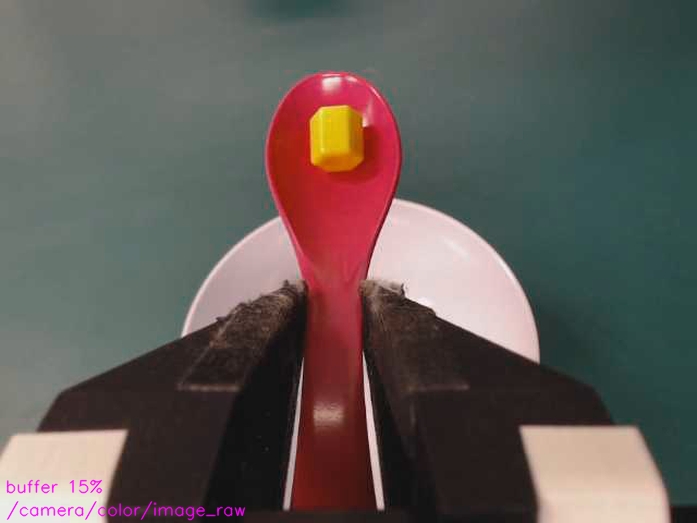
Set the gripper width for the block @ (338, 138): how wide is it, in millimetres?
11
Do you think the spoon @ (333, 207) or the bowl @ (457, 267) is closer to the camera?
spoon
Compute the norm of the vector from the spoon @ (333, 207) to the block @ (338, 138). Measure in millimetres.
15
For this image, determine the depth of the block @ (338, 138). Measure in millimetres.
148
